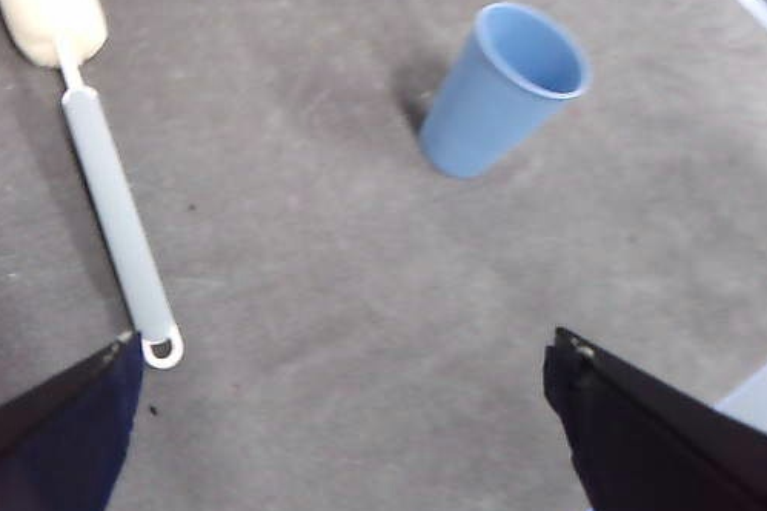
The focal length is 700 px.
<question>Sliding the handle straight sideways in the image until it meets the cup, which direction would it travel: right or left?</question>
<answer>right</answer>
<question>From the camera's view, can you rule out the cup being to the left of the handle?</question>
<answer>yes</answer>
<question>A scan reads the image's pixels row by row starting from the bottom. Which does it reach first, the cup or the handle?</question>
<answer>the handle</answer>
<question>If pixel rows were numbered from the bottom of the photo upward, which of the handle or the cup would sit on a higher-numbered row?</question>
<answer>the cup</answer>
